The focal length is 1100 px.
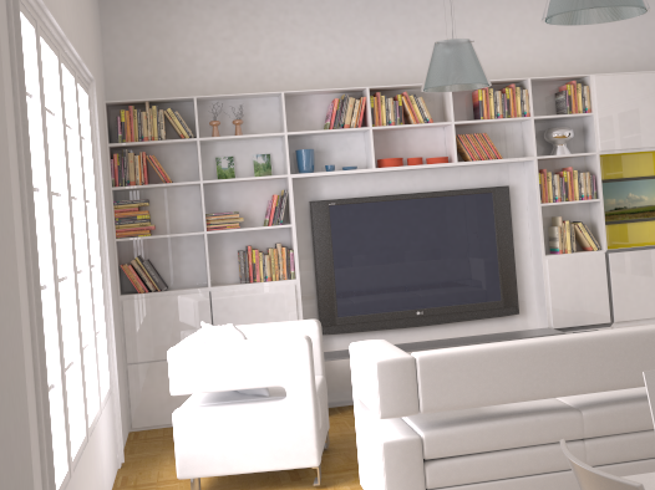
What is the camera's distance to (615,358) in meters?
4.98

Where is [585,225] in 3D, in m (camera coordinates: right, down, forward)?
(2.14, -0.16, 8.99)

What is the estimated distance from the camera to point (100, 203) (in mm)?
7213

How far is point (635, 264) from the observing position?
8.96m

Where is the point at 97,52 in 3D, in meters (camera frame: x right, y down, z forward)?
(-1.66, -1.40, 8.19)

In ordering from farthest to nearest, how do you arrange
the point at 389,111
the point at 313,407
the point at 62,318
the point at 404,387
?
the point at 389,111 → the point at 313,407 → the point at 62,318 → the point at 404,387

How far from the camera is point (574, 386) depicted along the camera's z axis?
4.96 m

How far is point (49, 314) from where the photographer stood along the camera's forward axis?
475cm

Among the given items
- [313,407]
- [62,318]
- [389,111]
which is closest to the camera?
[62,318]

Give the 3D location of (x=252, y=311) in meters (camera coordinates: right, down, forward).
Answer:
(-0.57, 0.51, 8.60)

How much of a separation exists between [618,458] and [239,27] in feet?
17.1

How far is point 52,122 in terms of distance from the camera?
5514 mm

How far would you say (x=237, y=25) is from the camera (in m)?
8.92

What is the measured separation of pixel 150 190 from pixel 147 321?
3.39 feet

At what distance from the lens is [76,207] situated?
20.8 ft

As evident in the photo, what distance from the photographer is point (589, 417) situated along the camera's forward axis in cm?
498

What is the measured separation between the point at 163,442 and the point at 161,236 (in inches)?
60.7

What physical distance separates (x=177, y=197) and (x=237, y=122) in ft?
2.47

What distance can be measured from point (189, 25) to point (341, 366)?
9.80 feet

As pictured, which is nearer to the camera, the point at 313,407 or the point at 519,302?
the point at 313,407

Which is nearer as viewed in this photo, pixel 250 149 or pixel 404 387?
pixel 404 387

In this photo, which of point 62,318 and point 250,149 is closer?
point 62,318

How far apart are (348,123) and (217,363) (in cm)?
311
